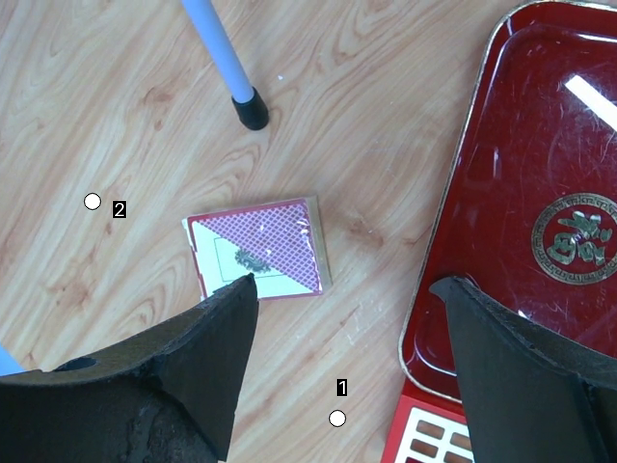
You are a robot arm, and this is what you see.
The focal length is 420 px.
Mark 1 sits 31.0 centimeters from the camera.
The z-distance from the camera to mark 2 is 35.5 centimeters.
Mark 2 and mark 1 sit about 25.9 centimeters from each other.
